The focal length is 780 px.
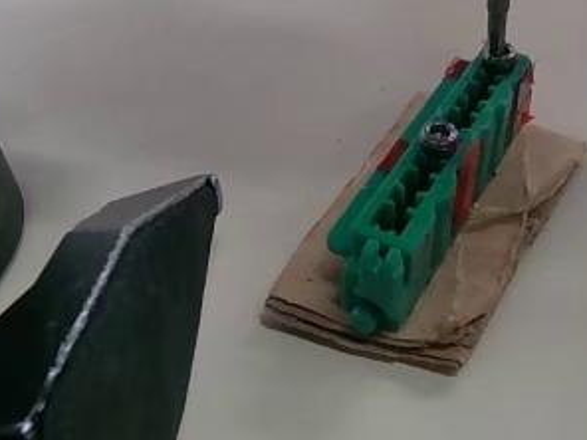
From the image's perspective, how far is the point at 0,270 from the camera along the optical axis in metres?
0.118

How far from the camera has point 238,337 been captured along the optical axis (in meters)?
0.106

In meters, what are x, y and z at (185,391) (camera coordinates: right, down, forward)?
(-0.012, 0.019, 0.094)

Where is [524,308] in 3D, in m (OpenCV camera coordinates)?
(0.031, 0.012, 0.105)

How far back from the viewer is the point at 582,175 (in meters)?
0.121

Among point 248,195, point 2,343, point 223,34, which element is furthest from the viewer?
point 223,34

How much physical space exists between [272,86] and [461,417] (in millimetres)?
71

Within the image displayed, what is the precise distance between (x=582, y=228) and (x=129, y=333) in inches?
2.74

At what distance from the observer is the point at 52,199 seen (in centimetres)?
12.8

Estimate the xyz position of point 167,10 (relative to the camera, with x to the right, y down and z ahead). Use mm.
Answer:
(-25, -42, 162)

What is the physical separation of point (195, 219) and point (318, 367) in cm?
2.5

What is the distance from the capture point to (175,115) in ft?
0.454

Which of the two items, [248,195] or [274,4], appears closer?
[248,195]

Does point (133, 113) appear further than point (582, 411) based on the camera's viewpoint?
Yes

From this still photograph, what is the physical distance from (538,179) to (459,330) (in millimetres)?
31

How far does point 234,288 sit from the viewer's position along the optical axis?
0.367 feet

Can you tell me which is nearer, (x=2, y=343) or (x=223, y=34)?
(x=2, y=343)

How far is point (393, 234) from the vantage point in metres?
0.099

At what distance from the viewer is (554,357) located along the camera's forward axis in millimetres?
100

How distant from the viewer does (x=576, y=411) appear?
0.310ft

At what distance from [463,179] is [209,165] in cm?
4.3

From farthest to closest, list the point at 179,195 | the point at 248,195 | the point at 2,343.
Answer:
the point at 248,195 → the point at 179,195 → the point at 2,343
